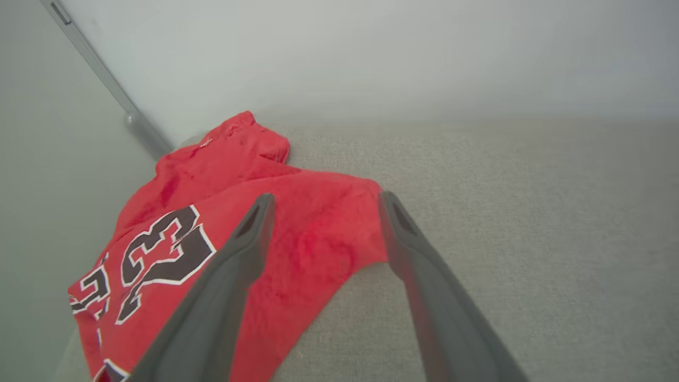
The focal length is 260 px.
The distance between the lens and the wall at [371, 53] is 45.3 centimeters.
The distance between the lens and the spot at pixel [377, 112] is 54.9 centimeters.
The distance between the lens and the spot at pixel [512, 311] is 19.7 centimeters.
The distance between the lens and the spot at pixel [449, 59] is 45.3 centimeters.
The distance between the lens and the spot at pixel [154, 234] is 23.0 centimeters.
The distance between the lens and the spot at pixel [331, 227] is 21.8 centimeters.
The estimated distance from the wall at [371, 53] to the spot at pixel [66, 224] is 60.2 centimeters.
